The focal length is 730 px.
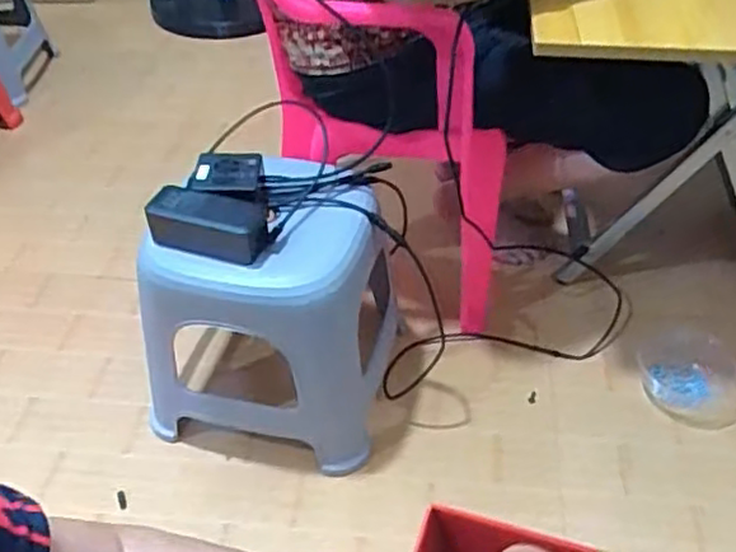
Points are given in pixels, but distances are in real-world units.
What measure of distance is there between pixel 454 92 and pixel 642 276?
0.56 m

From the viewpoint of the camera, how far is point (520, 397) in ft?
3.50

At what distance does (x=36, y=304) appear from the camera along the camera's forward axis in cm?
124.7

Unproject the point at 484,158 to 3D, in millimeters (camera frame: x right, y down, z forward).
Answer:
(162, -163, 1011)

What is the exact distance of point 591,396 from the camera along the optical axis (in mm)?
1060

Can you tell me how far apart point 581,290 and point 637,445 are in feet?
1.02

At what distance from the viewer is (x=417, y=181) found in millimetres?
1255

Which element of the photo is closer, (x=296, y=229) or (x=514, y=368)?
(x=296, y=229)

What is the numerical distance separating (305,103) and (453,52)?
0.782ft

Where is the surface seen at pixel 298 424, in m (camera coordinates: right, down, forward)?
(-0.088, 0.188, 0.930)

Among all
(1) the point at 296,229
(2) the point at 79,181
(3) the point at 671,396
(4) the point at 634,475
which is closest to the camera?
(1) the point at 296,229

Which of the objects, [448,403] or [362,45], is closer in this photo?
[362,45]

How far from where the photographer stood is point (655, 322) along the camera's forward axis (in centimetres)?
116.8

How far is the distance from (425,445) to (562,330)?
0.998ft

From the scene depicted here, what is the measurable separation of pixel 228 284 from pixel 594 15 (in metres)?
0.53

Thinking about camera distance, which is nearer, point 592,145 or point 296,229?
point 296,229

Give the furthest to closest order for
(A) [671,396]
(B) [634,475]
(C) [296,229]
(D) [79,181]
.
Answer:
1. (D) [79,181]
2. (A) [671,396]
3. (B) [634,475]
4. (C) [296,229]

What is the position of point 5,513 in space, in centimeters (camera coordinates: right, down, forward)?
(-11.6, 7.6, 23.8)

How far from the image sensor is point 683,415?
3.426ft

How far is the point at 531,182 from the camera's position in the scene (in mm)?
1098

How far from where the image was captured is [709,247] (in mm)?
1323

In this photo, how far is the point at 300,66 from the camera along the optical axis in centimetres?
99.7

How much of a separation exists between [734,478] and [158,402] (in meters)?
0.76
